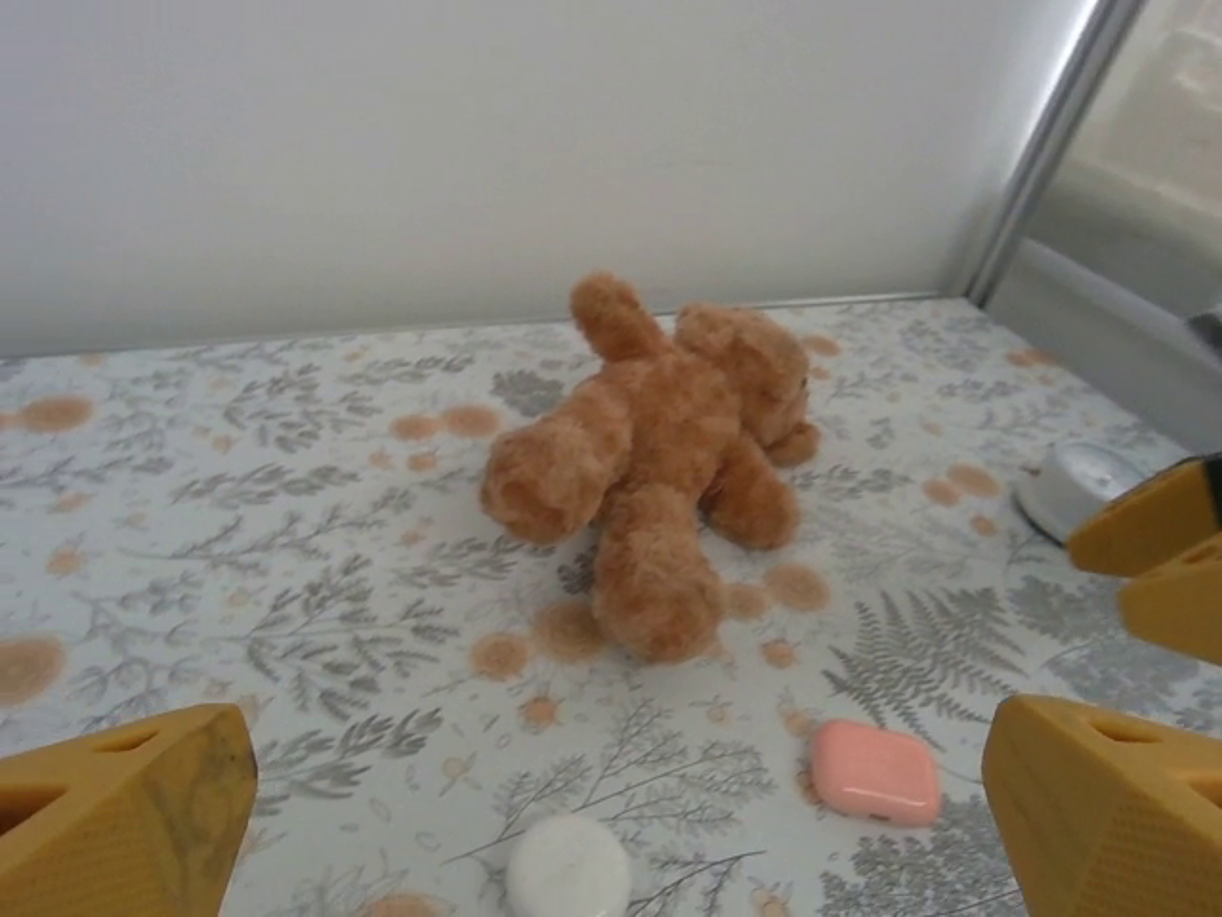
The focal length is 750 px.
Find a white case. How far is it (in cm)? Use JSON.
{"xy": [568, 870], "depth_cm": 29.3}
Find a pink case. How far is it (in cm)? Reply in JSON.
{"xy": [877, 770], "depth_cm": 34.8}
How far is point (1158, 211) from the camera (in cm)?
77.7
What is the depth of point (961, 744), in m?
0.391
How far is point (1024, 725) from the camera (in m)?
0.085
